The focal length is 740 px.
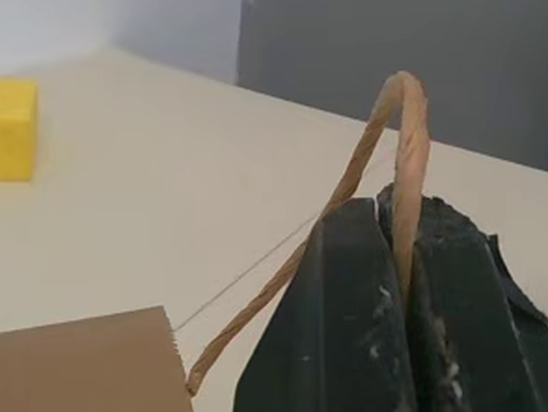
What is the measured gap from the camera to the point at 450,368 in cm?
6.1

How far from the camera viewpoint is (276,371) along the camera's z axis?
66mm

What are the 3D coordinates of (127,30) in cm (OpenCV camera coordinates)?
(-16.7, -20.2, 84.7)

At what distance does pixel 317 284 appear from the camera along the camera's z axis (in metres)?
0.071

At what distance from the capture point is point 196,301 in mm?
427

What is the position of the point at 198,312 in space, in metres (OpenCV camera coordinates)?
(-0.041, 0.059, 0.419)

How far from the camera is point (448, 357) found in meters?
0.062

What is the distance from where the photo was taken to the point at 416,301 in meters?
0.069

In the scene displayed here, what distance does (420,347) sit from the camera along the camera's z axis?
0.216ft

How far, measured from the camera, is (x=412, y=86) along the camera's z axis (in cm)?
9.0

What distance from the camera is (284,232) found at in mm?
516

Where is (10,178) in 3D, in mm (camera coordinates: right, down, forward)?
(-185, -20, 531)
